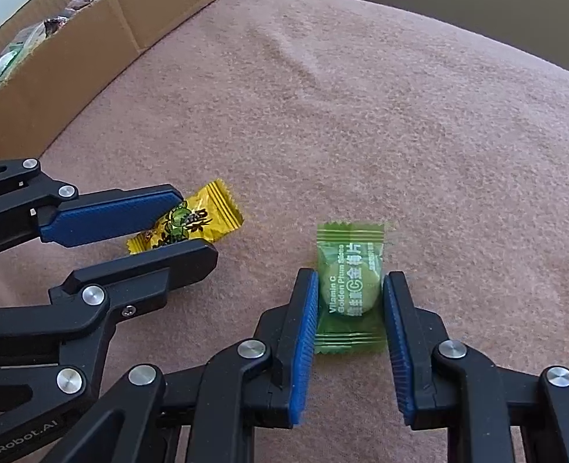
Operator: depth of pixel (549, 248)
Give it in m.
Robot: 0.114 metres
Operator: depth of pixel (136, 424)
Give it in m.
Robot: 0.061 metres
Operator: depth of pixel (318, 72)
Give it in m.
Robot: 0.177 metres
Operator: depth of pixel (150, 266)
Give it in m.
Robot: 0.109 metres
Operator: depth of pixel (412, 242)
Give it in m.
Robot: 0.129 metres
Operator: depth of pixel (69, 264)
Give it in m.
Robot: 0.155 metres
